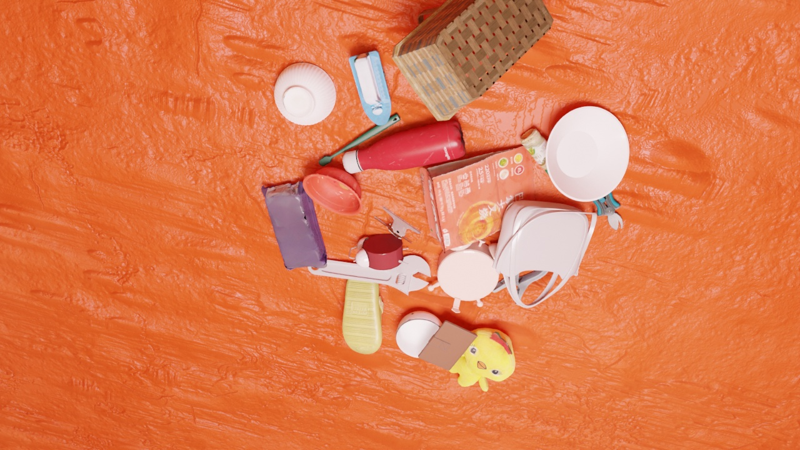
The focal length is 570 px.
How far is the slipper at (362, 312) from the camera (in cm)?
129.8
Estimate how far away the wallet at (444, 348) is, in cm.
128.5
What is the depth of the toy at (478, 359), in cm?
132.9
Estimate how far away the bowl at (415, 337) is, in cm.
131.7
